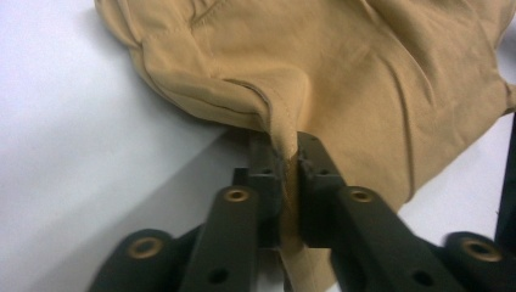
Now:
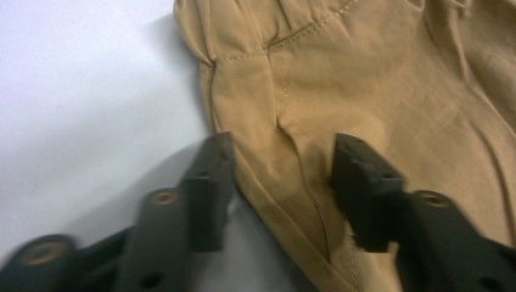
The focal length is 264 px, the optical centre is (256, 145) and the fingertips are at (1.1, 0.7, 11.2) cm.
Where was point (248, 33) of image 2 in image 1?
[166, 12]
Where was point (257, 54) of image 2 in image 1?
[178, 28]
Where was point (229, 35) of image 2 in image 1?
[149, 17]
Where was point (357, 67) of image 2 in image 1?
[272, 27]
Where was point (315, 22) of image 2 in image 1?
out of view
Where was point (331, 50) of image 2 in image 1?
[245, 15]
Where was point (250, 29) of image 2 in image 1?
[167, 9]
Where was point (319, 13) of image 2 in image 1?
out of view
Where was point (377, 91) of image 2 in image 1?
[298, 47]
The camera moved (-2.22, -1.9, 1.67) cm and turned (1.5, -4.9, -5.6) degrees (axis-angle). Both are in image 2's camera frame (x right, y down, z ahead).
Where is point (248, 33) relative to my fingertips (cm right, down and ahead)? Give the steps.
Same point in image 1: (166, 12)
Lens distortion: small
Without the rotation = (166, 12) rotated by (-1.5, 4.9, 5.6) degrees = (204, 17)
Disparity in x = 204 − 248 = -44 px
Pixels from centre = 204 − 256 = -52 px
Depth = (focal length × move right − pixels from centre × move ahead) ÷ disparity = (264 × (-2.22) − (-52) × 1.67) ÷ (-44) = (-586.08 − (-86.84)) ÷ (-44) = -499.24 ÷ (-44) = 11.3 cm
Right of the camera = (x − centre x) × depth ÷ focal length = (248 − 256) × 11.3 ÷ 264 = -0.3 cm
Down from the camera = (y − centre y) × depth ÷ focal length = (33 − 145) × 11.3 ÷ 264 = -4.8 cm
From the fingertips = (right, down, depth) − fingertips = (-0.3, -4.8, 11.3) − (1.1, 0.7, 11.2) = (-1.4, -5.5, 0.1) cm
If I closed now, would that point be between the fingertips? no
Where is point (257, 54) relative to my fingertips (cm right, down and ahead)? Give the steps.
Same point in image 1: (178, 28)
Lens distortion: small
Without the rotation = (178, 28) rotated by (-1.5, 4.9, 5.6) degrees = (214, 33)
Disparity in x = 214 − 257 = -43 px
Pixels from centre = 214 − 256 = -42 px
Depth = (focal length × move right − pixels from centre × move ahead) ÷ disparity = (264 × (-2.22) − (-42) × 1.67) ÷ (-43) = (-586.08 − (-70.14)) ÷ (-43) = -515.94 ÷ (-43) = 12.0 cm
Right of the camera = (x − centre x) × depth ÷ focal length = (257 − 256) × 12.0 ÷ 264 = 0.0 cm
Down from the camera = (y − centre y) × depth ÷ focal length = (54 − 145) × 12.0 ÷ 264 = -4.1 cm
From the fingertips = (right, down, depth) − fingertips = (0.0, -4.1, 12.0) − (1.1, 0.7, 11.2) = (-1.1, -4.8, 0.8) cm
If I closed now, would that point be between the fingertips? no
